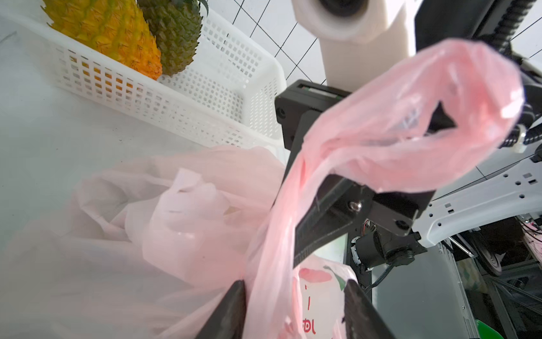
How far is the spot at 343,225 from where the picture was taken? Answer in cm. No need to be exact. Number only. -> 12
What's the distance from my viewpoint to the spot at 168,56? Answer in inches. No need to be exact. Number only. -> 14
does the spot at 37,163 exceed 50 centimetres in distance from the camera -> no
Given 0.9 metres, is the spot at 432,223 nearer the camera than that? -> yes
